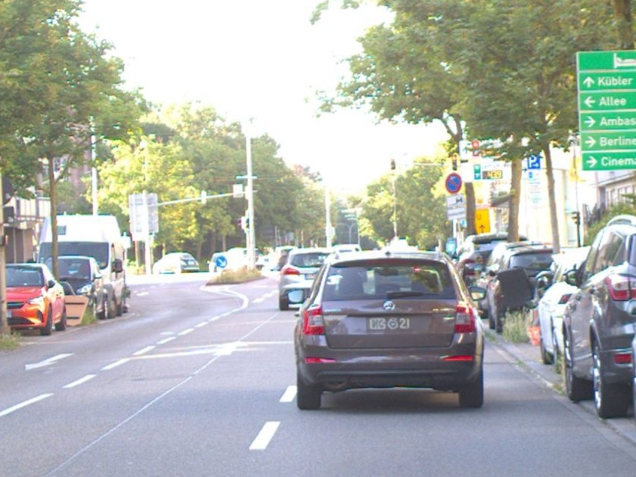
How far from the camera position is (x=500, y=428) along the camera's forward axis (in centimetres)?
2088

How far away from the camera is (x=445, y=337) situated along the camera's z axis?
2262 centimetres

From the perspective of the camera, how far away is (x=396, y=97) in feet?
224

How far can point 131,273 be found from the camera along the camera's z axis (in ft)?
215

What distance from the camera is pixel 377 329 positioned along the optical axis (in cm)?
2257

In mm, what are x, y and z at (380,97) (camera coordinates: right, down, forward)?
(1739, -3861, 71405)

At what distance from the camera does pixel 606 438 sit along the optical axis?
19735mm

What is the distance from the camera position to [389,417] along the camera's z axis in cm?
2259

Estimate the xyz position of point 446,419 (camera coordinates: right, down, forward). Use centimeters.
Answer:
(109, 152, 2197)

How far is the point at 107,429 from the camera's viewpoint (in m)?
21.6

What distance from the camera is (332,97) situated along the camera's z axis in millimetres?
71328

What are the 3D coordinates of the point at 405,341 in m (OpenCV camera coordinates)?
(0.77, 0.89, 22.63)
